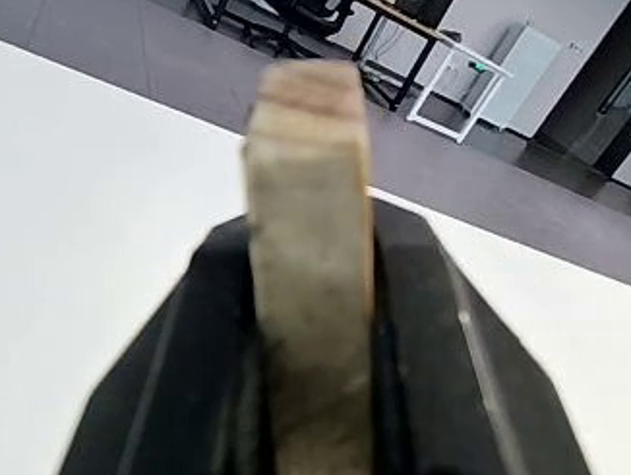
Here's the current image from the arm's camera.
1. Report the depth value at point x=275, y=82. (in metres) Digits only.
0.075
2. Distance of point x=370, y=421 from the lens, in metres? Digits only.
0.070
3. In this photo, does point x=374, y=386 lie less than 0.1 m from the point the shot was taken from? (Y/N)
Y
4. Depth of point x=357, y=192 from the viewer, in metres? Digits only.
0.063
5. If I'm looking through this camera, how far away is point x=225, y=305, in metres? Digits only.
0.065
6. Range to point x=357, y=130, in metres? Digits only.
0.064
